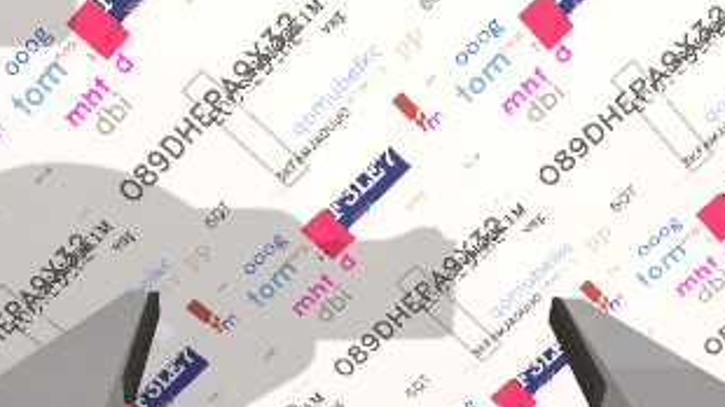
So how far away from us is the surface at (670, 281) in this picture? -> 174 millimeters
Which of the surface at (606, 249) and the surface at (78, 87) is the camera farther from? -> the surface at (606, 249)
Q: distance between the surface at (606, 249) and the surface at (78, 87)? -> 116 millimeters
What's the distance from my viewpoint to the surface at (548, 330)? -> 174 millimeters
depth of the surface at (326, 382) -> 170 millimeters
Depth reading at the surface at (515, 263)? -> 167 millimeters
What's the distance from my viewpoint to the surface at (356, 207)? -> 157 millimeters
